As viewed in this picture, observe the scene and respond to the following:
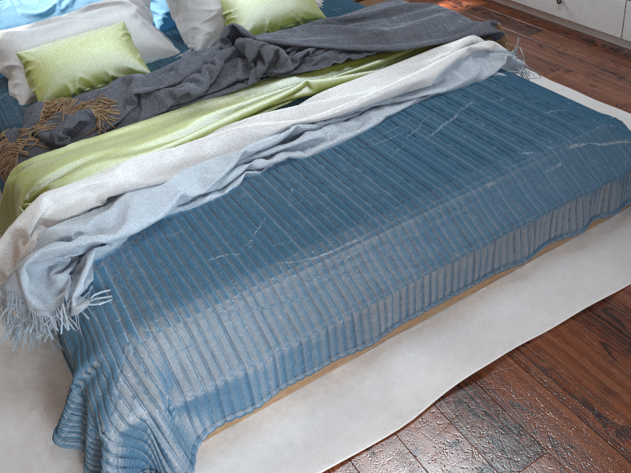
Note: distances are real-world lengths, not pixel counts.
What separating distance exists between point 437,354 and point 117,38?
72.3 inches

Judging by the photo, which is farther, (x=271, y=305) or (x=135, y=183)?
(x=135, y=183)

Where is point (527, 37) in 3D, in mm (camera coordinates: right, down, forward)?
(1124, -1044, 3671)

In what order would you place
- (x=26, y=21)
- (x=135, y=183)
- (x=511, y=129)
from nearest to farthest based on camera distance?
(x=135, y=183)
(x=511, y=129)
(x=26, y=21)

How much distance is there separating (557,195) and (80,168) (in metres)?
1.50

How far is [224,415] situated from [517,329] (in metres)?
0.86

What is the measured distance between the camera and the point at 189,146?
2347 mm

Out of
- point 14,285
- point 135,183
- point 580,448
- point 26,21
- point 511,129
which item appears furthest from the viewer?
point 26,21

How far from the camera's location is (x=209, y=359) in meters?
1.82

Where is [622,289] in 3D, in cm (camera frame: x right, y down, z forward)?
(92, 15, 222)

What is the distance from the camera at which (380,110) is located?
2526 mm

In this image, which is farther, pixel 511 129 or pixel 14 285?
pixel 511 129

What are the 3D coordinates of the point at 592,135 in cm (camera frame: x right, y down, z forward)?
(92, -33, 237)

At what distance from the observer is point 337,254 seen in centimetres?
200

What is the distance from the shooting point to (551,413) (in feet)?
6.29

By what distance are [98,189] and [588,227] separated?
1586 mm

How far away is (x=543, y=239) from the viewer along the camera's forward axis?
2266mm

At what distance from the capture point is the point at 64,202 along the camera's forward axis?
84.2 inches

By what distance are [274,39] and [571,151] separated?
118 cm

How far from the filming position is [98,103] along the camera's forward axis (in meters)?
2.59

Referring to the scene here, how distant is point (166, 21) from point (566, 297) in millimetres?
2221

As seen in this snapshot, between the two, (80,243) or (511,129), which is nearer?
(80,243)

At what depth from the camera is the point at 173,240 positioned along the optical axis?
2081mm
